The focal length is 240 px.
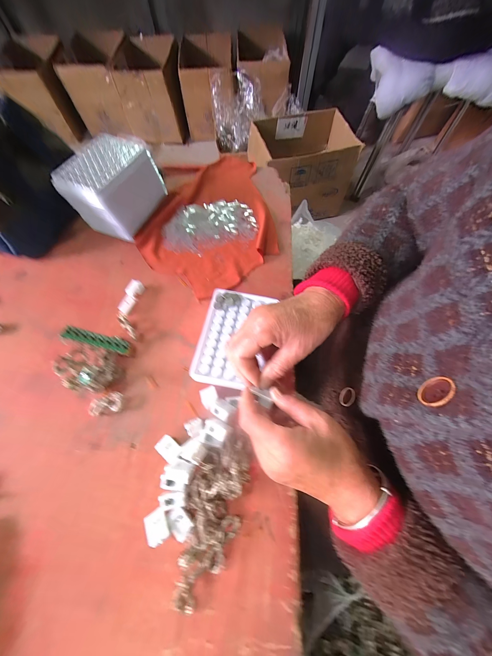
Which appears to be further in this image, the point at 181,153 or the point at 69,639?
the point at 181,153

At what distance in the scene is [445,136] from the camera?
1084 millimetres

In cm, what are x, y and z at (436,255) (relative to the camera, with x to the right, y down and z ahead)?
(15.0, -5.7, 18.5)

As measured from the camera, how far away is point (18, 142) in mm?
357

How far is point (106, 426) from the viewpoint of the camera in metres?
0.30

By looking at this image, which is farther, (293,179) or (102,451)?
(293,179)

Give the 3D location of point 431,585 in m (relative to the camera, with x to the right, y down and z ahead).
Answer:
(0.129, 0.180, 0.164)

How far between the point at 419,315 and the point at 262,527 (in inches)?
10.54

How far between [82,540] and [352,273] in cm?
40.6

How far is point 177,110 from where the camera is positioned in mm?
1128

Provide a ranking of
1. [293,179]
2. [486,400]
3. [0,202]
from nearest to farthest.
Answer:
[486,400] → [0,202] → [293,179]

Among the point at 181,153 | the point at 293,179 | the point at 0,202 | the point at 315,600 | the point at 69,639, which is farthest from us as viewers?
the point at 181,153

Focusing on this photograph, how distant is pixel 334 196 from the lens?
3.437ft

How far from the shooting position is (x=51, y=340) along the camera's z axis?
13.68 inches

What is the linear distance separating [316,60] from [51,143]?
1418 millimetres

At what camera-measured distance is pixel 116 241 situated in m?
0.42

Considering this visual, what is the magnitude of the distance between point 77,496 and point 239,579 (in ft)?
0.66

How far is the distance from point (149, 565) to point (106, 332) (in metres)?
0.29

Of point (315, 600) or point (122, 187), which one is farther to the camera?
point (315, 600)

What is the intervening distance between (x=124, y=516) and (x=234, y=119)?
134.9 centimetres

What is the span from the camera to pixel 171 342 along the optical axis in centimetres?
34.1

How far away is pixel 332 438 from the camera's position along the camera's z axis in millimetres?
199

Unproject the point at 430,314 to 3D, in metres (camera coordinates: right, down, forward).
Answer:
(0.141, -0.010, 0.180)
